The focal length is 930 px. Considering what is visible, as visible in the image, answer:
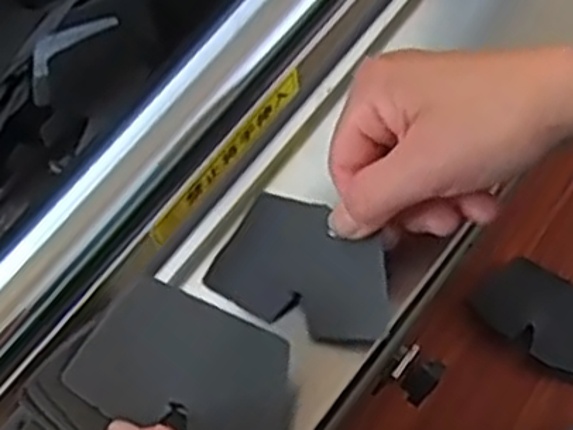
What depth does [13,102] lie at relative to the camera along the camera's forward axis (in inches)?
18.37

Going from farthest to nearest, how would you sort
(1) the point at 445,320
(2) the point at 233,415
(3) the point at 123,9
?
(1) the point at 445,320 → (3) the point at 123,9 → (2) the point at 233,415

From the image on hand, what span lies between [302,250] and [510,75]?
0.119 metres

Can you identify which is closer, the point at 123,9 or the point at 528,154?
the point at 528,154

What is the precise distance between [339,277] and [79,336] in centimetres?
11.4

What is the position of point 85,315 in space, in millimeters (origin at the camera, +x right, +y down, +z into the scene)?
(-91, 45, 425)

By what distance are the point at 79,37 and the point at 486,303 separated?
0.301m

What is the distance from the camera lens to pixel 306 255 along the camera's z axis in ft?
1.327

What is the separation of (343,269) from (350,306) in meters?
0.016

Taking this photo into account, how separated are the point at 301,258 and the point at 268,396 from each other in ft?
0.229

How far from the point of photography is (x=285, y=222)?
0.413 m

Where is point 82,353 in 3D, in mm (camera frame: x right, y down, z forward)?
(-73, 50, 339)

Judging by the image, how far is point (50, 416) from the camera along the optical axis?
1.067 feet

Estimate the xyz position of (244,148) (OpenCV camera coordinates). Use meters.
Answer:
(-0.018, -0.029, 0.417)

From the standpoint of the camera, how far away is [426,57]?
1.195 ft

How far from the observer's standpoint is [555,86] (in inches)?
13.42

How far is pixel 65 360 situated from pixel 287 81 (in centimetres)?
16.3

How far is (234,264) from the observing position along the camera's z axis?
0.419m

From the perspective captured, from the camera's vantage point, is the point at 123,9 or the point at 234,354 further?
the point at 123,9

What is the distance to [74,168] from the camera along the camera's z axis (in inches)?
19.75

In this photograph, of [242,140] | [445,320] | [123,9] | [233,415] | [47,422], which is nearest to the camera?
[47,422]

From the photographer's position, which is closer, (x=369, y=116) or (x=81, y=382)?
(x=81, y=382)

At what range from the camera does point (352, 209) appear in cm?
37.7
